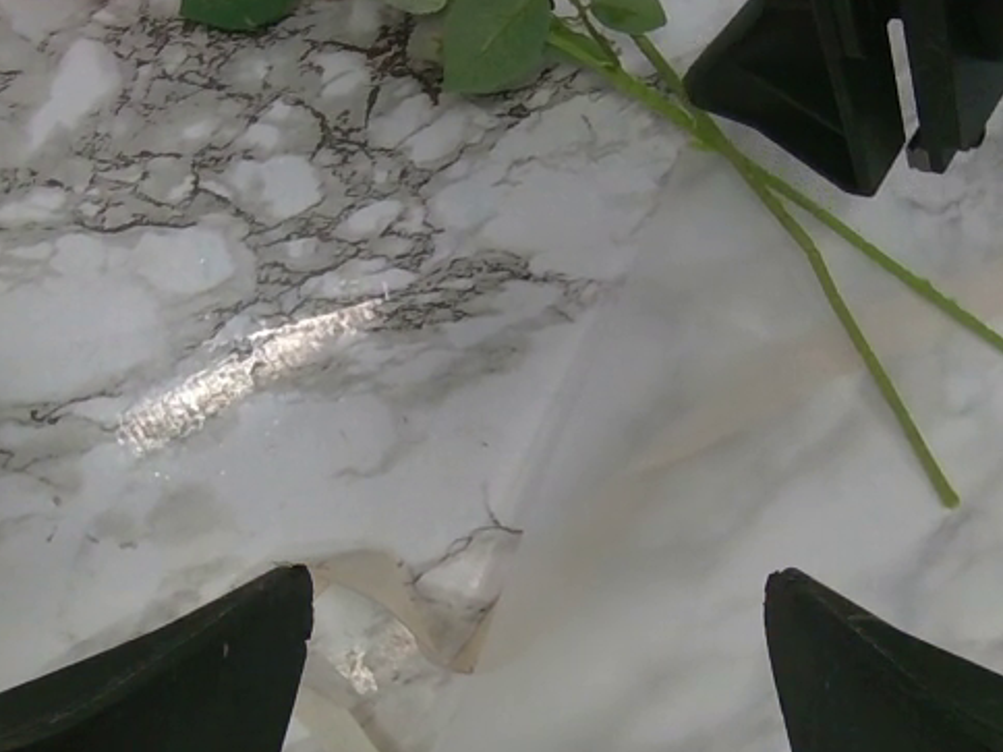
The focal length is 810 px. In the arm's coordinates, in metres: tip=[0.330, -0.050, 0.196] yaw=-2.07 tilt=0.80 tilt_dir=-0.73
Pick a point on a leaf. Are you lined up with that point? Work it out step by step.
Leaf: pixel (496, 27)
Going straight down, the gripper lands at: (452, 486)
Offset right in the image ~ 0.012 m
Offset up in the image ~ 0.155 m
Image right, in the arm's axes = (cos(yaw), sin(yaw)) = (cos(-2.07), sin(-2.07)) = (-0.479, -0.878)
Image up, in the arm's axes = (-sin(yaw), cos(yaw)) = (0.878, -0.479)
Move = offset right * image right + offset up * image up = 0.012 * (-0.479, -0.878) + 0.155 * (0.878, -0.479) = (0.130, -0.085) m
Goal = tip + move = (0.330, -0.050) + (0.130, -0.085) = (0.460, -0.135) m
Distance to move = sqrt(0.130**2 + (-0.085)**2) = 0.155 m
Lined up (within 0.02 m)? 0.155 >= 0.02, so no
